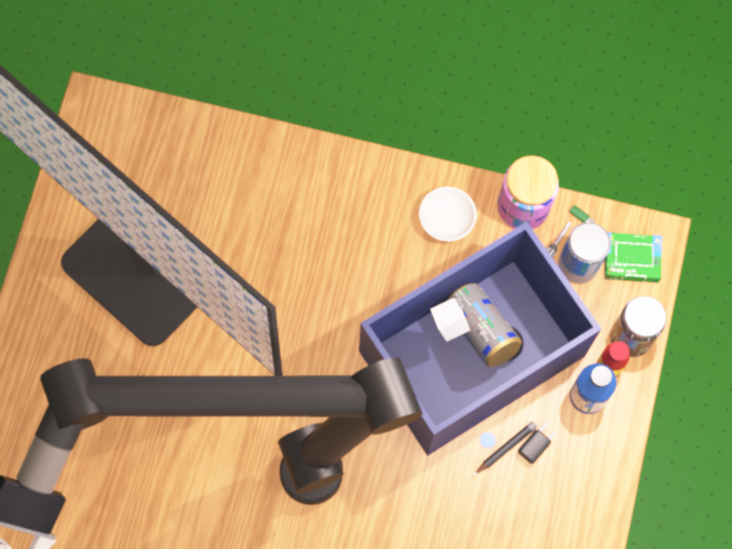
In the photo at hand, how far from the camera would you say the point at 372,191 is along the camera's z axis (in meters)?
2.754

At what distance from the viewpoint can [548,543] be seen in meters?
2.594

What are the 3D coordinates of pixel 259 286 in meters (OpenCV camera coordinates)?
(-0.171, 0.020, 2.702)

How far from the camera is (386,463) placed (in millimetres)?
2624

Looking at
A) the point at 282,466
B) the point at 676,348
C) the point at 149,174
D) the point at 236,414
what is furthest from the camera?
the point at 676,348

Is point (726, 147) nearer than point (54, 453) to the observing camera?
No

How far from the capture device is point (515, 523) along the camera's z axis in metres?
2.601

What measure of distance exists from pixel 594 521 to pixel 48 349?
0.895 metres

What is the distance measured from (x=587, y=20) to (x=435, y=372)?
1236 mm

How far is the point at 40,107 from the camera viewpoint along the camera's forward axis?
87.97 inches

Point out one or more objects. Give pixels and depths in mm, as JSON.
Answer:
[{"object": "block", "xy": [450, 319], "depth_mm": 2547}, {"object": "marker", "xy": [507, 446], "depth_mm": 2622}]

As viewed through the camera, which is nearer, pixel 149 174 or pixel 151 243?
pixel 151 243

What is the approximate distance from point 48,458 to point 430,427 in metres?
0.554

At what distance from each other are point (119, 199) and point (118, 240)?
1.257 feet

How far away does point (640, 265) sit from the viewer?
2699 mm

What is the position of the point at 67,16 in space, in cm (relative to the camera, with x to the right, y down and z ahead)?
(-63.6, -55.0, 359.1)

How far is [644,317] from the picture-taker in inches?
101.13

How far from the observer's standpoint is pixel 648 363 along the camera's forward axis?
105.52 inches
